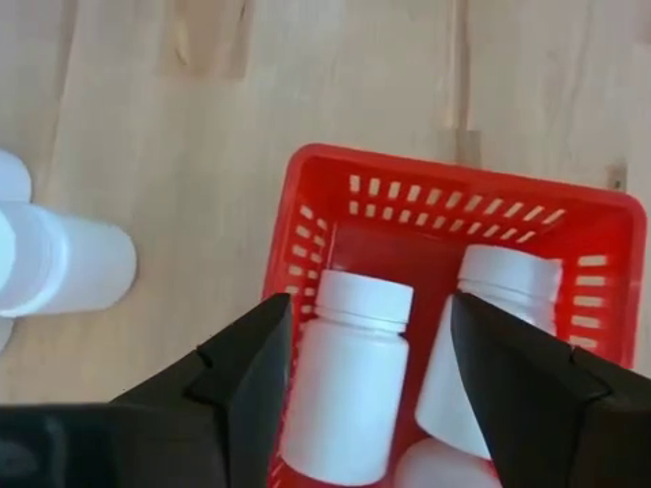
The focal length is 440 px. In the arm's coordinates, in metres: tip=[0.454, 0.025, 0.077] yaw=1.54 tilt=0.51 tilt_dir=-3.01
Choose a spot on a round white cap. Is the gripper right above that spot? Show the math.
Round white cap: at (366, 297)
Spot straight below the gripper: (381, 312)
Gap right in the image ≈ -0.004 m
Gap up in the image ≈ 0.005 m
Image right, in the arm's axes = (cos(yaw), sin(yaw)) = (cos(1.54), sin(1.54)) = (0.031, 1.000)
Image up, in the arm's axes = (-sin(yaw), cos(yaw)) = (-1.000, 0.031)
Move = gap right × image right + gap up × image up = -0.004 × (0.031, 1.000) + 0.005 × (-1.000, 0.031) = (-0.005, -0.004) m
Goal = tip + move = (0.454, 0.025) + (-0.005, -0.004) = (0.449, 0.021) m
Length of the move = √((-0.005)² + (-0.004)²) = 0.006 m
Lined up (within 0.02 m)? 0.006 < 0.02, so yes
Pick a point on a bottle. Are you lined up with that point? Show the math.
Bottle: at (349, 374)
Spot straight below the gripper: (381, 312)
Gap right in the image ≈ -0.010 m
Gap up in the image ≈ -0.021 m
Image right, in the arm's axes = (cos(yaw), sin(yaw)) = (cos(1.54), sin(1.54)) = (0.031, 1.000)
Image up, in the arm's axes = (-sin(yaw), cos(yaw)) = (-1.000, 0.031)
Move = gap right × image right + gap up × image up = -0.010 × (0.031, 1.000) + (-0.021) × (-1.000, 0.031) = (0.021, -0.011) m
Goal = tip + move = (0.454, 0.025) + (0.021, -0.011) = (0.475, 0.014) m
Length of the move = √(0.021² + (-0.011)²) = 0.024 m
Lined up (within 0.02 m)? 0.024 ≥ 0.02, so no
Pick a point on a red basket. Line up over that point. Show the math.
Red basket: at (385, 214)
Spot straight below the gripper: (381, 312)
Gap right in the image ≈ 0.003 m
Gap up in the image ≈ 0.038 m
Image right, in the arm's axes = (cos(yaw), sin(yaw)) = (cos(1.54), sin(1.54)) = (0.031, 1.000)
Image up, in the arm's axes = (-sin(yaw), cos(yaw)) = (-1.000, 0.031)
Move = gap right × image right + gap up × image up = 0.003 × (0.031, 1.000) + 0.038 × (-1.000, 0.031) = (-0.038, 0.004) m
Goal = tip + move = (0.454, 0.025) + (-0.038, 0.004) = (0.416, 0.029) m
Length of the move = √((-0.038)² + 0.004²) = 0.038 m
Lined up before the move (within 0.02 m)? 0.038 ≥ 0.02, so no
